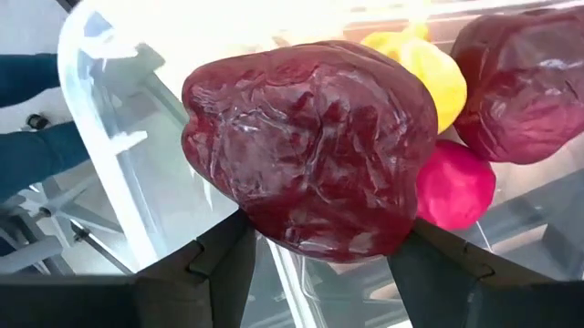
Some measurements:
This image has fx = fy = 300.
100 millimeters of clearance, enough for the dark red pepper near (310, 145)?
a: Yes
b: No
Answer: a
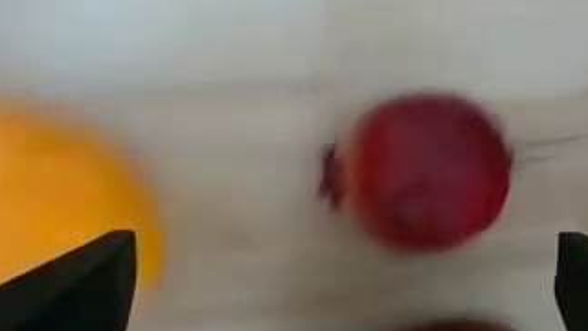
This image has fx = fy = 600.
20 millimeters of clearance, enough for the small round red fruit near (418, 170)?
a: Yes
b: No
Answer: b
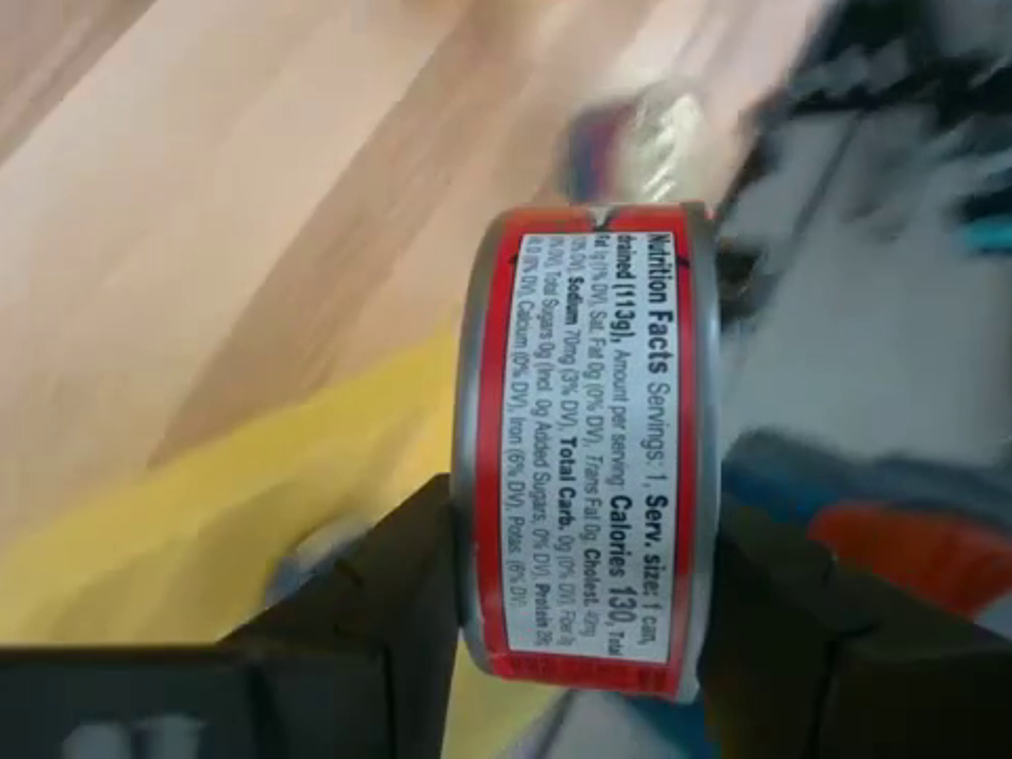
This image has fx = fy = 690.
50 millimeters of clearance, enough for the red-labelled can near (591, 441)?
a: Yes
b: No
Answer: a
